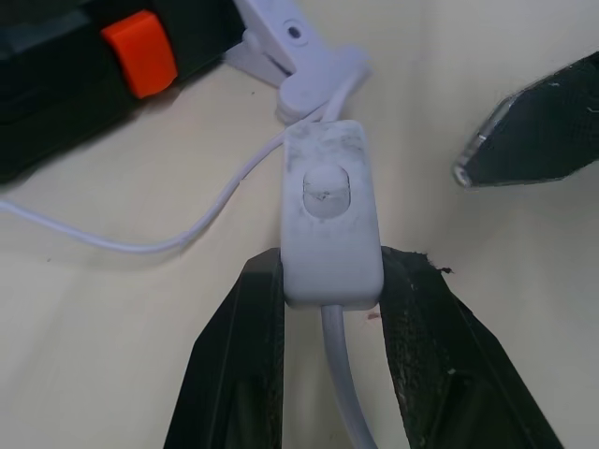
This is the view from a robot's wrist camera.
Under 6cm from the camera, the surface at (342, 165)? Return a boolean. False
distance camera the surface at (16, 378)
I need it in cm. 14.9cm
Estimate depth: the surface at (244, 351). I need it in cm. 6.2cm
